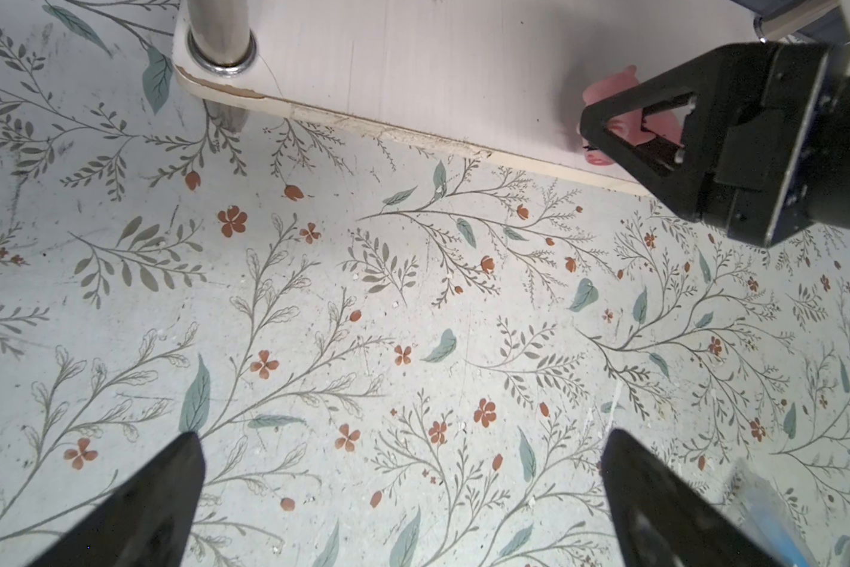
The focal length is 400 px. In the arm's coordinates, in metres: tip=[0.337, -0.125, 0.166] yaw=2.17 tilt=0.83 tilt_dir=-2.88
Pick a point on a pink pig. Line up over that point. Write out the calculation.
Pink pig: pixel (662, 125)
Where the gripper would land: (306, 399)
Gap right in the image ≈ 0.174 m
Gap up in the image ≈ 0.137 m
Image right, in the arm's axes = (cos(yaw), sin(yaw)) = (cos(2.17), sin(2.17)) = (-0.564, 0.826)
Image up, in the arm's axes = (-sin(yaw), cos(yaw)) = (-0.826, -0.564)
Move = gap right · image right + gap up · image up = 0.174 · (-0.564, 0.826) + 0.137 · (-0.826, -0.564) = (-0.211, 0.066) m
Target = tip + move = (0.337, -0.125) + (-0.211, 0.066) = (0.126, -0.059) m
Distance to move = √((-0.211)² + 0.066²) = 0.221 m
Already lined up (within 0.02 m)? 0.221 ≥ 0.02, so no
